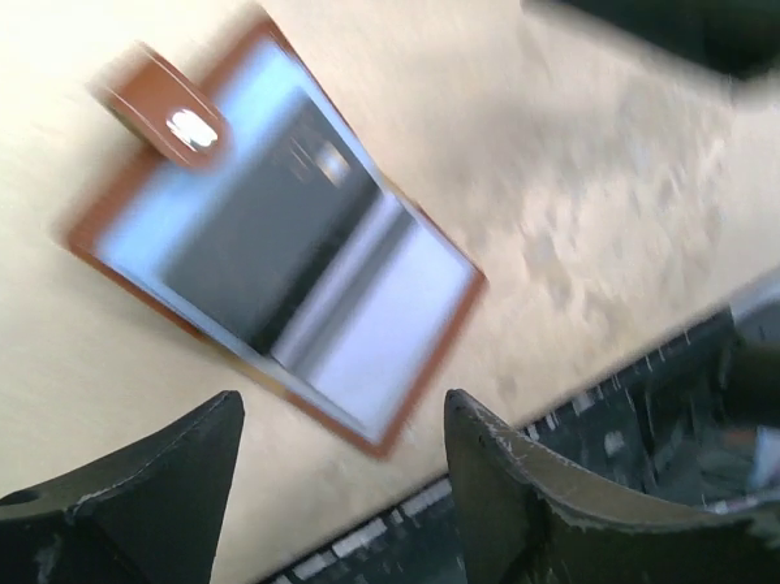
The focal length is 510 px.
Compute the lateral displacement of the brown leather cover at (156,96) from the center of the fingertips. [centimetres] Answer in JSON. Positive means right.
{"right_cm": -5.2}

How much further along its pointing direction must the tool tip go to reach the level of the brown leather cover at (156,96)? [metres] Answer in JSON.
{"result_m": 0.062}

